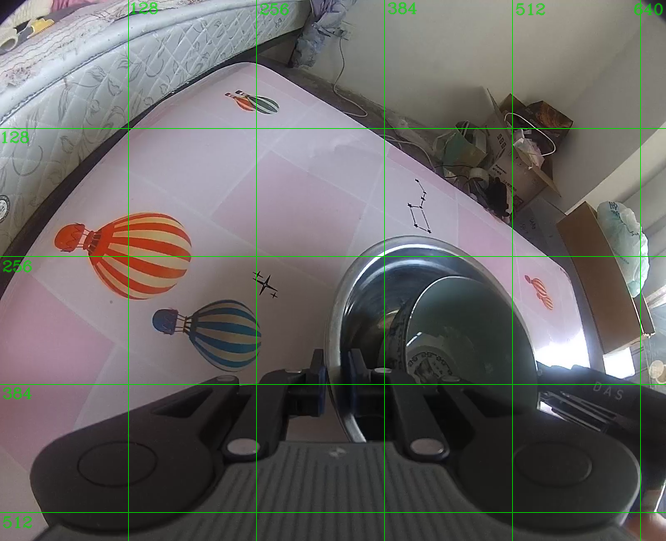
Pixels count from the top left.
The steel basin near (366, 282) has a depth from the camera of 17.6 cm.
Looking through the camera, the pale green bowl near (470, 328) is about 19.9 cm away.
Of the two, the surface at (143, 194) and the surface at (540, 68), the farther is the surface at (540, 68).
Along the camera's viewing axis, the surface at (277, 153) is 25.3 cm out.
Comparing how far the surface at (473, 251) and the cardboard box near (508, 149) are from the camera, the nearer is the surface at (473, 251).
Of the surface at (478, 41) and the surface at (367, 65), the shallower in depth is the surface at (478, 41).
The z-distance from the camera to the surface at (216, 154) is 22.3 cm.
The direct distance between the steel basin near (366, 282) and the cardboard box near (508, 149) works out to 131.3 cm.
